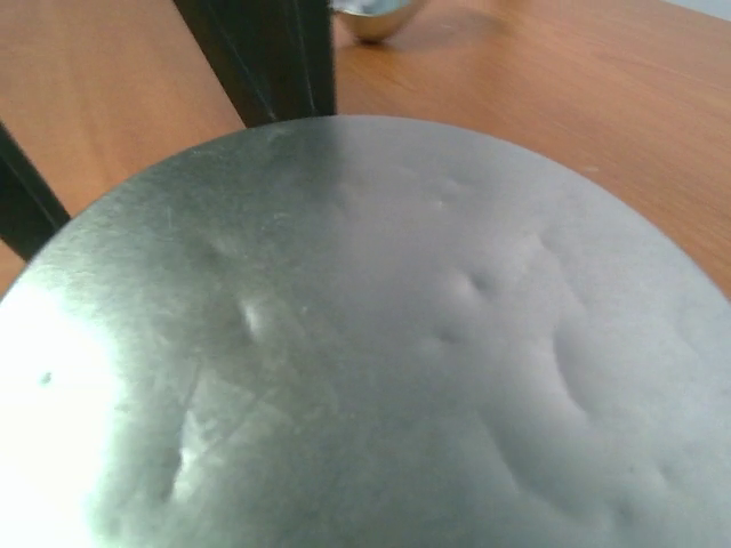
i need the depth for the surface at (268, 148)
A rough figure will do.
Roughly 6 centimetres from the viewpoint.
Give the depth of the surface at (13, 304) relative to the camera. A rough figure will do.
About 5 centimetres from the camera.
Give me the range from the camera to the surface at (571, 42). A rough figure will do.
The depth is 34 centimetres.
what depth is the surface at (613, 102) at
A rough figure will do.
About 26 centimetres from the camera.
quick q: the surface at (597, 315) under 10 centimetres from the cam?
Yes.
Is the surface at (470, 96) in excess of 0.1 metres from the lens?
Yes.
